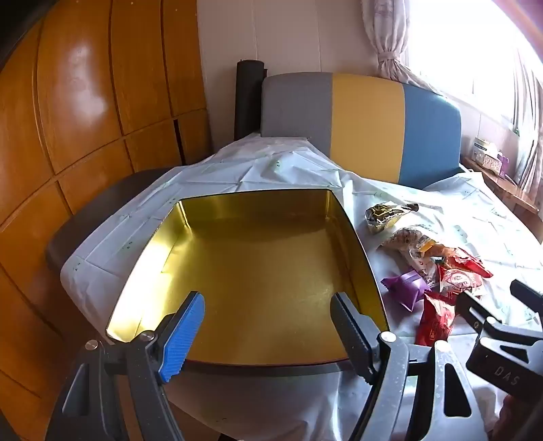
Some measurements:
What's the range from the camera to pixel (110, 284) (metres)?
About 0.269 metres
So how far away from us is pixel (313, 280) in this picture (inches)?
About 10.1 inches
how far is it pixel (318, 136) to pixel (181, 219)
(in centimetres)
About 83.9 centimetres
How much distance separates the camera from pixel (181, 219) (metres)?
About 0.360 metres
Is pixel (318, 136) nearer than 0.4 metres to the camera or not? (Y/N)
N
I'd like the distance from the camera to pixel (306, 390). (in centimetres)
About 15.6 centimetres
